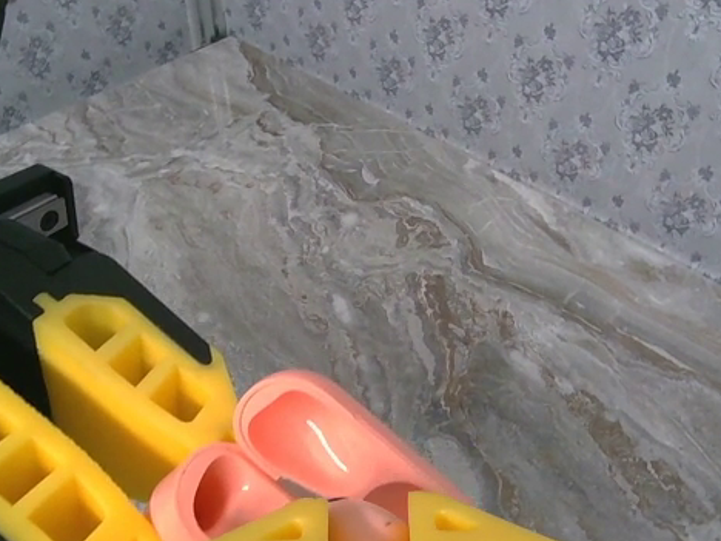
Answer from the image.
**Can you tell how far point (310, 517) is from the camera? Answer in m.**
0.082 metres

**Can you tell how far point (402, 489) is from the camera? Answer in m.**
0.109 metres

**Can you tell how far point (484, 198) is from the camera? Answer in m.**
0.611 metres

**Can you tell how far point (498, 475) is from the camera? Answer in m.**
0.407 metres

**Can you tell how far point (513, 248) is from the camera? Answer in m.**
0.562 metres

